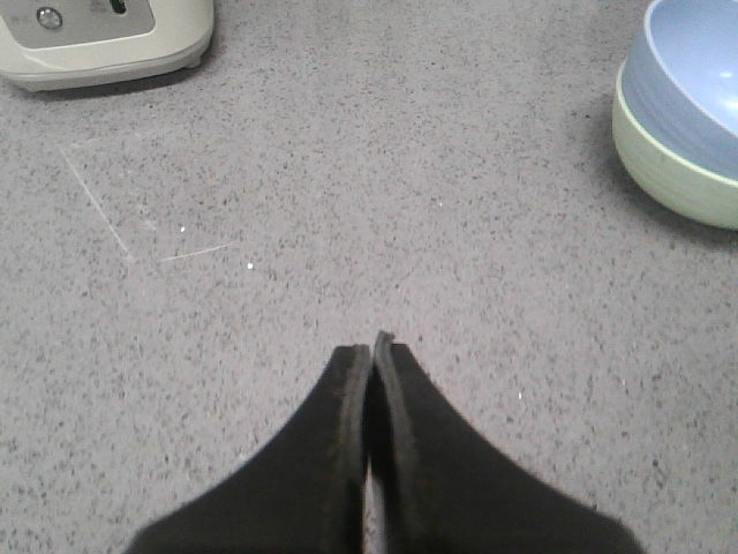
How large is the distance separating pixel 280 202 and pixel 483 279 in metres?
0.12

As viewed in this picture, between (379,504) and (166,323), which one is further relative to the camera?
(166,323)

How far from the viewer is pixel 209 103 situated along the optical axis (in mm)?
389

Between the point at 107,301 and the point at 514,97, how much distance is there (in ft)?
0.93

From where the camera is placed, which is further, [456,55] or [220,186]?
[456,55]

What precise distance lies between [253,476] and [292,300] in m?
0.22

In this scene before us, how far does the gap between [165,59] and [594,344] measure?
316 millimetres

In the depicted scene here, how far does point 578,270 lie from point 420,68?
0.20m

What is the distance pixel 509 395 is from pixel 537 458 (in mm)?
29

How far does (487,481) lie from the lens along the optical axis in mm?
70

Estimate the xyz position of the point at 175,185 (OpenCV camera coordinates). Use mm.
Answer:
(-117, -40, 342)

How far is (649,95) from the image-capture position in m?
0.27

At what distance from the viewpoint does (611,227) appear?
0.32 meters

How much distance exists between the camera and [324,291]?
0.961 feet

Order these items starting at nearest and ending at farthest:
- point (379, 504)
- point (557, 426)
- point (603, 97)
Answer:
1. point (379, 504)
2. point (557, 426)
3. point (603, 97)

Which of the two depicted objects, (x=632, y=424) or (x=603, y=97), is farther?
(x=603, y=97)

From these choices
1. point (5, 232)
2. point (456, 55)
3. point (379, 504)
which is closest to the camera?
point (379, 504)

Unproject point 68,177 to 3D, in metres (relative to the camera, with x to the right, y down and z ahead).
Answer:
(-0.184, -0.045, 0.347)

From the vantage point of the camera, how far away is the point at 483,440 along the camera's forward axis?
0.08m

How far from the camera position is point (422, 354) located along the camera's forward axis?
270mm

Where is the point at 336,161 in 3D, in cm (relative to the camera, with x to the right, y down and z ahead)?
(-2.1, -5.6, 35.3)

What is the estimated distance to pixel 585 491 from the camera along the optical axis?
9.15 inches

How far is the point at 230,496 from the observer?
66 millimetres
